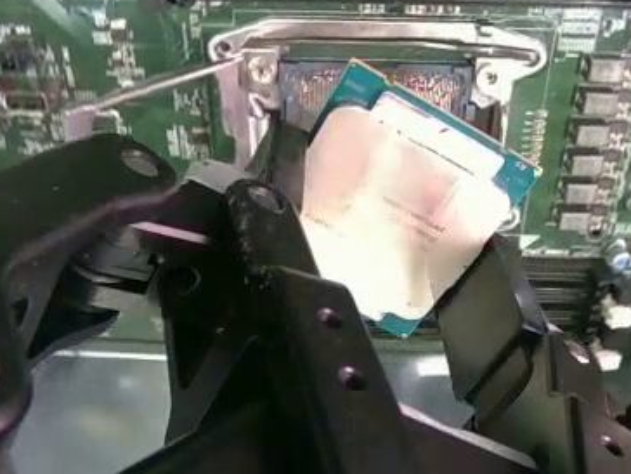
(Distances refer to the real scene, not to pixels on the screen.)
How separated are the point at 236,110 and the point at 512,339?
0.395ft

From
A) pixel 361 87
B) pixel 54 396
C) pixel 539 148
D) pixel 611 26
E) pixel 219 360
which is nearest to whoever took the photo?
pixel 219 360

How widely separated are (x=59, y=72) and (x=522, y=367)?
17.5 cm

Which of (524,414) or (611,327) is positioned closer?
(524,414)

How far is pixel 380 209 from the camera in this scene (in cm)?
14.4

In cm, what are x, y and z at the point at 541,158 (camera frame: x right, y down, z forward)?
(7.5, -2.6, 22.5)

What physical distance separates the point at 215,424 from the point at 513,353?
0.069 metres

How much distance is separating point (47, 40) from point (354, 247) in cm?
13.2

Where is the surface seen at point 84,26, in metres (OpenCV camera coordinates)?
(-0.072, -0.065, 0.216)

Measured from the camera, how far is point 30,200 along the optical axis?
0.289 ft

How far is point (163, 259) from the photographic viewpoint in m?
0.107

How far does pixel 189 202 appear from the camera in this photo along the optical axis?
0.115m

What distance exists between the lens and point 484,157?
138 mm

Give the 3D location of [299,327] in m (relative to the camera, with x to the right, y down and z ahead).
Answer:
(-0.002, 0.011, 0.083)

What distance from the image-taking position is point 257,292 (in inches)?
3.63

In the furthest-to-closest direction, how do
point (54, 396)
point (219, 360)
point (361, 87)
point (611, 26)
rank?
point (54, 396) → point (611, 26) → point (361, 87) → point (219, 360)

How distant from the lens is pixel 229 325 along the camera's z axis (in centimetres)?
9.8

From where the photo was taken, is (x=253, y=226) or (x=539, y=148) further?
(x=539, y=148)

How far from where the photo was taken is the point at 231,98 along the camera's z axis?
0.689ft

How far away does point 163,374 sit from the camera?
0.268 metres

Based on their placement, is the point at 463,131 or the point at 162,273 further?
the point at 463,131

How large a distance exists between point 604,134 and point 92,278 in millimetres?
169

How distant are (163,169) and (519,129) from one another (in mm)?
145
